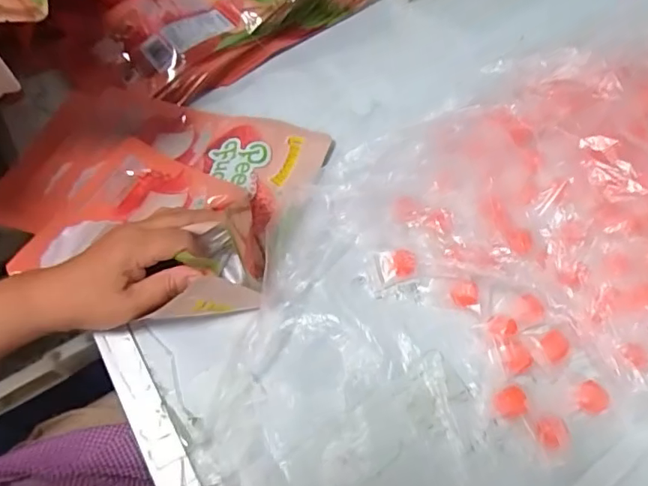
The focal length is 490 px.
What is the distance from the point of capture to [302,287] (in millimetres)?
394

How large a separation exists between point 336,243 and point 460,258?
0.108 metres

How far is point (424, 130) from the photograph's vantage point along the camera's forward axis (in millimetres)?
395

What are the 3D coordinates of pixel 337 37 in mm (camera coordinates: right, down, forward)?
(16, -233, 556)

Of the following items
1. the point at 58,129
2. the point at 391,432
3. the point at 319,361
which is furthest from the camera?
the point at 58,129

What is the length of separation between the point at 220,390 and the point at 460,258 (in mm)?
197

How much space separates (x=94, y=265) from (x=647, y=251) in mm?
390

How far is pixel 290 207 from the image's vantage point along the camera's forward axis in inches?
16.49

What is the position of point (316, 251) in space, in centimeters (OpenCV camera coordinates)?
(-0.6, 0.7, 40.7)

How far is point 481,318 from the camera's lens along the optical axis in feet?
1.196

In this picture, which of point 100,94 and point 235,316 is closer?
point 235,316

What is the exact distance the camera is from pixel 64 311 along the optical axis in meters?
0.361

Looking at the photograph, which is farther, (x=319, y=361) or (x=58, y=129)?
(x=58, y=129)

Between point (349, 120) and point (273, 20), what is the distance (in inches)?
5.85

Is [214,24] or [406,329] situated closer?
[406,329]

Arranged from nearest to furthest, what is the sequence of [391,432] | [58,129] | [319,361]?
[391,432] → [319,361] → [58,129]

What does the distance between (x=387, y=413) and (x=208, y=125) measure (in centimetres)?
32.5

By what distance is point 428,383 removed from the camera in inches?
13.63

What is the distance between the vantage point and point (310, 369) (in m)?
0.363

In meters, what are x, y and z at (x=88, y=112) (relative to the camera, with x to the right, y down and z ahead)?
(-0.237, -0.132, 0.518)

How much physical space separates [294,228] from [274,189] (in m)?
0.053

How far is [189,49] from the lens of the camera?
523 millimetres

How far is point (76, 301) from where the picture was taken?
0.358m
